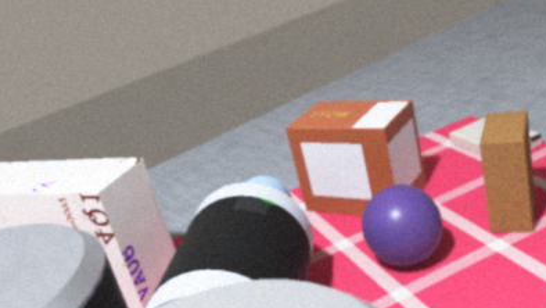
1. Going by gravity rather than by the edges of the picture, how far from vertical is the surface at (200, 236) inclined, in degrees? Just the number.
76
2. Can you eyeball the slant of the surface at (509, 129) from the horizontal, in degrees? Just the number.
0
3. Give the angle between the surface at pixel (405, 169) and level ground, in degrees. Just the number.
90
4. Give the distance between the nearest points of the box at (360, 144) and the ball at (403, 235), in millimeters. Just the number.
18
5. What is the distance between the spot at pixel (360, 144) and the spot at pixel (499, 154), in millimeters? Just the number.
76
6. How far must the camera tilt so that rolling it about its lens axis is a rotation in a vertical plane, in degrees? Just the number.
22
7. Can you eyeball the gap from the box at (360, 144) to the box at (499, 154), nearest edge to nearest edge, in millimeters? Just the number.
45
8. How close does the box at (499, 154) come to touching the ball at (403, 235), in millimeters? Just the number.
25
